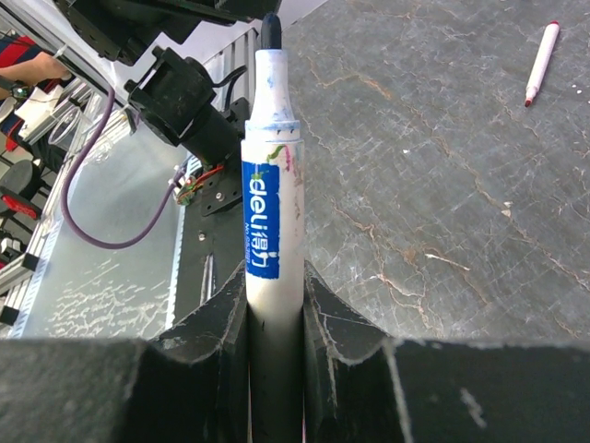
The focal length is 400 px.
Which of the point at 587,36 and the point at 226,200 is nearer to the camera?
the point at 587,36

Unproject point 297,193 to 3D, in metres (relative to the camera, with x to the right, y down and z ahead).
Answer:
(0.000, -0.006, 0.090)

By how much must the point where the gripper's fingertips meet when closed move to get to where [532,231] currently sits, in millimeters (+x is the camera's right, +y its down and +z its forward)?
(164, -11, 118)

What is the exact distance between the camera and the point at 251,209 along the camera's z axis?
0.298 ft

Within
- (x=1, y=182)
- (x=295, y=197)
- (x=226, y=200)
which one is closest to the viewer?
(x=295, y=197)

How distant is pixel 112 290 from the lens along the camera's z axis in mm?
522

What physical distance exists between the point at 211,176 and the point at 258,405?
1.424ft

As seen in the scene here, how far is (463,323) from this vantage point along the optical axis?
0.860ft

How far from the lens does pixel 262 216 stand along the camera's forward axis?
0.089m

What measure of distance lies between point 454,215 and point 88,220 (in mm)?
612

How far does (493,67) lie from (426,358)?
39.3 cm

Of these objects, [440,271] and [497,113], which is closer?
[440,271]

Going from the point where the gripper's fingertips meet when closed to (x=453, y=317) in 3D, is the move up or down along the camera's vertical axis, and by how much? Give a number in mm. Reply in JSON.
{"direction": "down", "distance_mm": 46}

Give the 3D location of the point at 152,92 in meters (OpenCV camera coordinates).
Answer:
(-0.151, -0.136, 0.415)

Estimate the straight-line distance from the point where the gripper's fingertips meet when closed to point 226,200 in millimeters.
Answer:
327

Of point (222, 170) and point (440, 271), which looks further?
point (222, 170)

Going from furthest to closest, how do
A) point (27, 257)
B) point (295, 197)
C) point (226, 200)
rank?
point (27, 257) → point (226, 200) → point (295, 197)

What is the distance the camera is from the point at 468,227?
11.57 inches

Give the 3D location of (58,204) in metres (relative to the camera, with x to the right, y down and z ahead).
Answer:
(-0.499, -0.036, 0.819)

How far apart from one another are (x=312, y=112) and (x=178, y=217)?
21.8cm

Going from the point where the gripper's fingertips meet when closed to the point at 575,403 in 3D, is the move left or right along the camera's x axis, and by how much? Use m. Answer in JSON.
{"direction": "right", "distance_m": 0.029}

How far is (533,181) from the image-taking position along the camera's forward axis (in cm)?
28.5

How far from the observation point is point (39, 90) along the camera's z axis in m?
1.220

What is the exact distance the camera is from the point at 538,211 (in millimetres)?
272

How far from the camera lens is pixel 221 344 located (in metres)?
0.072

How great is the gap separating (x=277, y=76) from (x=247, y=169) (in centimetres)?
2.1

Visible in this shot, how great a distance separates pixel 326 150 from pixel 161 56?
198 mm
